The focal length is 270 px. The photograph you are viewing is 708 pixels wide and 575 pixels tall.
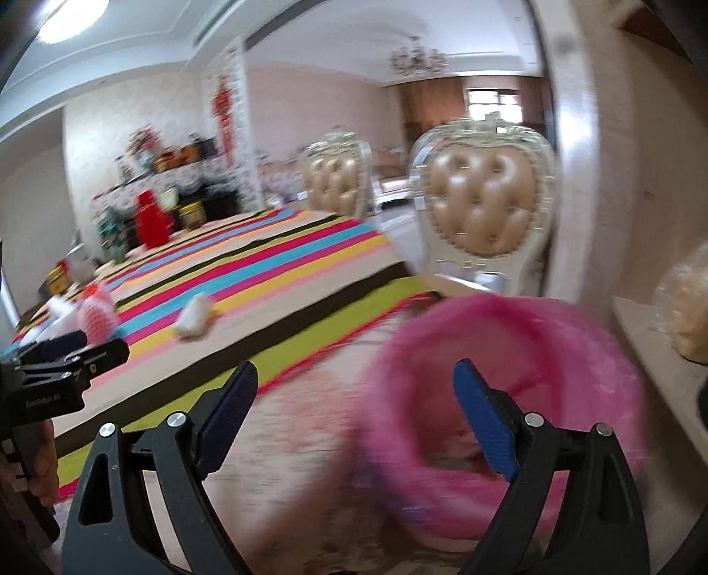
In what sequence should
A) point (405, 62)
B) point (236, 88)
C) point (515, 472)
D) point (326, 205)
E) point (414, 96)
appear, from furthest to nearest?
point (414, 96), point (405, 62), point (236, 88), point (326, 205), point (515, 472)

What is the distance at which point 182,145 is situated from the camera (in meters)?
2.278

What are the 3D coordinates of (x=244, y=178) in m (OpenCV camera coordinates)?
(-1.146, -1.170, 2.461)

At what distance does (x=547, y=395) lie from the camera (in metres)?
0.247

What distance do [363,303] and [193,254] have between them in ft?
1.877

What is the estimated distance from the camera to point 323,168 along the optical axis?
1340 millimetres

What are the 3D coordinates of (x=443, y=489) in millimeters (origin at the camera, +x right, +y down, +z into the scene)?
(46, 104, 112)

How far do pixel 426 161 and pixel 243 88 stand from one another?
7.265 ft

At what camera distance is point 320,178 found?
4.461ft

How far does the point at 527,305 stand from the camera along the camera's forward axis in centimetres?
24.9

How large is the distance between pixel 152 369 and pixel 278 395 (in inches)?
7.08

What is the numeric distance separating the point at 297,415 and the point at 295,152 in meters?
4.037

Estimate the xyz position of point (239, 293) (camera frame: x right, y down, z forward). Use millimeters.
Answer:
(-184, 2, 401)

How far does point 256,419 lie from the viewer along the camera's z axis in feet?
0.634

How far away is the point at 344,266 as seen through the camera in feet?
1.466

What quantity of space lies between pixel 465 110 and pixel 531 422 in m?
5.641

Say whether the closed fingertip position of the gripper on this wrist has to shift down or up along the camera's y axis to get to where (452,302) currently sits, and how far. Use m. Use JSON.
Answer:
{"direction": "up", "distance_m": 0.027}

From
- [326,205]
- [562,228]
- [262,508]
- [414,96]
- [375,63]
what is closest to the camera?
[262,508]

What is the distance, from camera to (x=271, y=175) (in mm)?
3156

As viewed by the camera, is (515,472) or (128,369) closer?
(515,472)

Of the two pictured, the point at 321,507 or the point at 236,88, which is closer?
the point at 321,507

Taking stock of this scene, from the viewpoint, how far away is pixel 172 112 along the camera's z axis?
6.709 feet

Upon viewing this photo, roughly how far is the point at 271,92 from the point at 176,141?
5.184 feet

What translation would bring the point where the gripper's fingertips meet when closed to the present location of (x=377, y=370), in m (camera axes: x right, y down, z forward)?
(0.015, 0.022, 0.071)

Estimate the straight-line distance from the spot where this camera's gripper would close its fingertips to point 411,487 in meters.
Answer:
0.075

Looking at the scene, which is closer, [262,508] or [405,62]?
[262,508]

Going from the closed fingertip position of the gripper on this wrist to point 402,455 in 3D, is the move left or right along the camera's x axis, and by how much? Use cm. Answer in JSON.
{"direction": "right", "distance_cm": 2.5}
